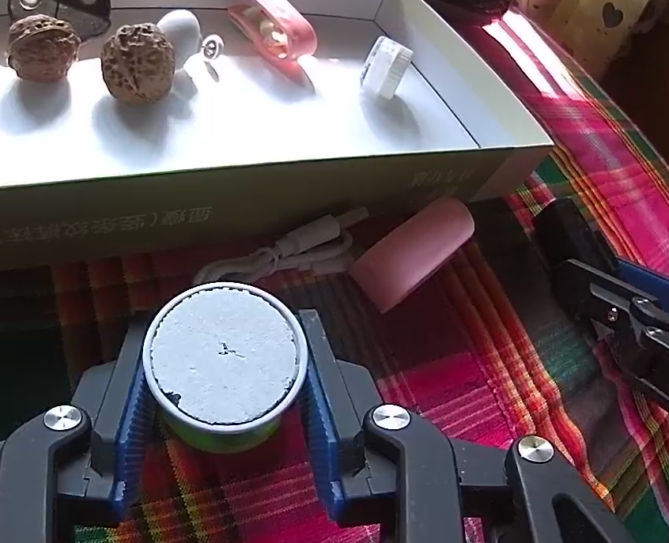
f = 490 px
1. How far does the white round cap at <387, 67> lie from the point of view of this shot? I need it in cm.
21.2 cm.
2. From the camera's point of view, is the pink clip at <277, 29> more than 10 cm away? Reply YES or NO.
YES.
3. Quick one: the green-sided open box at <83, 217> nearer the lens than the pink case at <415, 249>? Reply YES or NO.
YES.
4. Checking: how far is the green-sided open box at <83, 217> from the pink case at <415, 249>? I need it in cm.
9.7 cm.
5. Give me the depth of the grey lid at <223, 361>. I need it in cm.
9.7 cm.
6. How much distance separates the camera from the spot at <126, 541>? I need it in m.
0.096 m.
